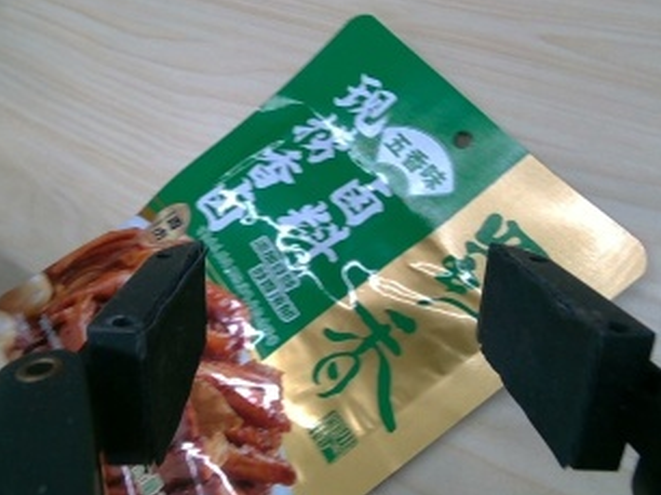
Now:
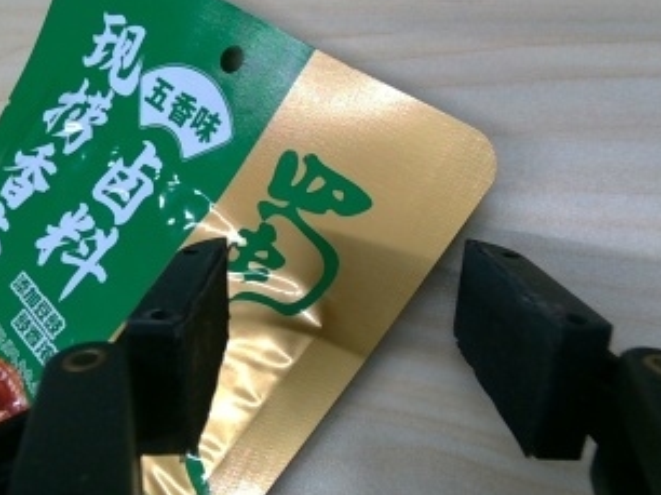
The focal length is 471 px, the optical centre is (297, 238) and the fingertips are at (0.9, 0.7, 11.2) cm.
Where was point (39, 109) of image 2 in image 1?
[289, 122]
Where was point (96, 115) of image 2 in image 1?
[338, 142]
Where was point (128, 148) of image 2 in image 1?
[363, 173]
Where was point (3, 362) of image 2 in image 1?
[235, 297]
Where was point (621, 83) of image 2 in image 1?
out of view
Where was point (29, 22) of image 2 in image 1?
[276, 53]
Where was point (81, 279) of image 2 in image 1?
[315, 255]
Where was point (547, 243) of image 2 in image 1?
out of view
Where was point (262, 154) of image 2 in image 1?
[475, 210]
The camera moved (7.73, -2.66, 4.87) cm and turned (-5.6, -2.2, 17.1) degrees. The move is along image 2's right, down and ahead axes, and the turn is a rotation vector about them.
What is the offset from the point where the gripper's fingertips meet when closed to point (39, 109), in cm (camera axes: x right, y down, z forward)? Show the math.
In image 1: (289, 122)
Lens distortion: small
Corrected for the turn = (289, 122) rotated by (5.6, 2.2, -17.1) degrees = (265, 78)
Shift in x = 265 - 39 = 226 px
Pixels from centre = 265 - 297 = -32 px
Depth = (focal length · move right - pixels from centre · move ahead) / shift = (471 · 7.73 - (-32) · 4.87) / 226 = (3640.83 - (-155.84)) / 226 = 3796.67 / 226 = 16.8 cm
Right of the camera = (x - centre x) · depth / focal length = (39 - 297) · 16.8 / 471 = -9.2 cm
Down from the camera = (y - centre y) · depth / focal length = (109 - 238) · 16.8 / 471 = -4.6 cm
Offset = (right, down, depth) - fingertips = (-9.2, -4.6, 16.8) - (0.9, 0.7, 11.2) = (-10.1, -5.3, 5.6) cm
Between the fingers? no
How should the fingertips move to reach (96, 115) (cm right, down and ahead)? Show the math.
In image 1: (338, 142)
Lens distortion: small
Corrected for the turn = (338, 142) rotated by (5.6, 2.2, -17.1) degrees = (319, 82)
Shift in x = 319 - 96 = 223 px
Pixels from centre = 319 - 297 = 22 px
Depth = (focal length · move right - pixels from centre · move ahead) / shift = (471 · 7.73 - 22 · 4.87) / 223 = (3640.83 - 107.14) / 223 = 3533.69 / 223 = 15.8 cm
Right of the camera = (x - centre x) · depth / focal length = (96 - 297) · 15.8 / 471 = -6.7 cm
Down from the camera = (y - centre y) · depth / focal length = (115 - 238) · 15.8 / 471 = -4.1 cm
Offset = (right, down, depth) - fingertips = (-6.7, -4.1, 15.8) - (0.9, 0.7, 11.2) = (-7.6, -4.8, 4.6) cm
Between the fingers? no
